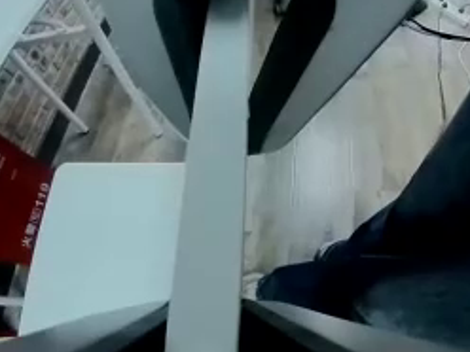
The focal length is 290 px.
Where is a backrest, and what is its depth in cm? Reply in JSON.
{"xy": [211, 222], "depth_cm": 8.1}
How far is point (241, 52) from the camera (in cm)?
10.6
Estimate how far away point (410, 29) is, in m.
1.12
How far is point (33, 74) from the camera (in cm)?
83.5
